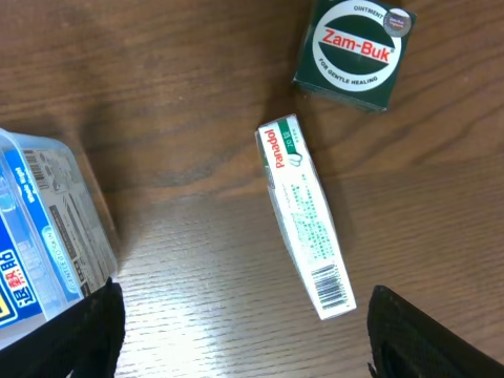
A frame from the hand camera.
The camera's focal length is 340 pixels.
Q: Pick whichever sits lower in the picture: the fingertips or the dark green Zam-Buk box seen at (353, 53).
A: the fingertips
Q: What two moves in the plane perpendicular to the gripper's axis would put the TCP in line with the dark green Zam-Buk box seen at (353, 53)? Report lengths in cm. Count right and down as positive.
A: [6.6, -6.0]
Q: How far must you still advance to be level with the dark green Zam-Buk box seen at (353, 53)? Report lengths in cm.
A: 15.5
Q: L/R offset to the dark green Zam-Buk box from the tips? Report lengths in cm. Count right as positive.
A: 6.6
